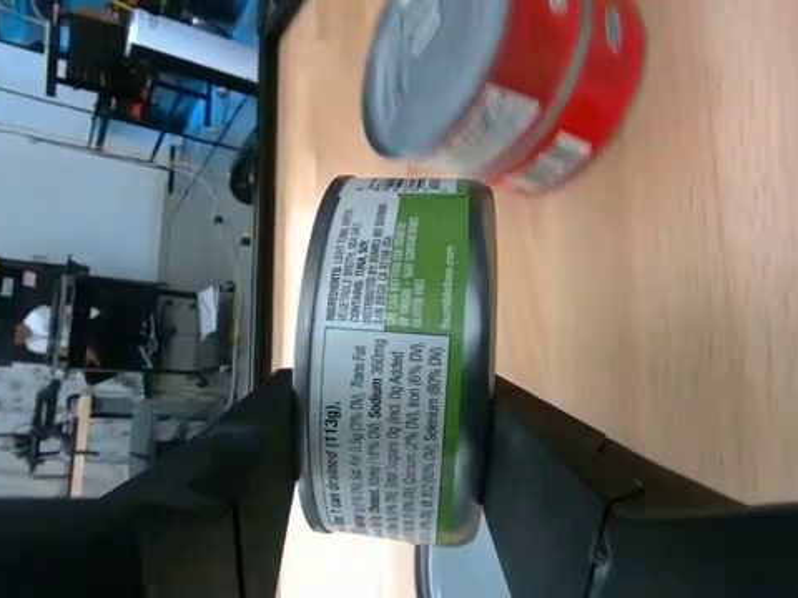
Operator: distance camera the green-labelled tin near (396,361)
A: 8.3 cm
B: 74.5 cm
C: 35.8 cm
D: 17.3 cm
Robot: A
Operator: Width of the green-labelled tin near (396,361) please.
A: 3.1 cm
B: 1.7 cm
Robot: A
Operator: What's the real length of the green-labelled tin near (396,361), longest dimension?
A: 3.2 cm
B: 6.3 cm
C: 1.6 cm
Robot: B
Operator: Compute the depth of the red tin near (526,83) in camera coordinates.
A: 47.2 cm
B: 27.5 cm
C: 9.4 cm
D: 16.1 cm
Robot: D
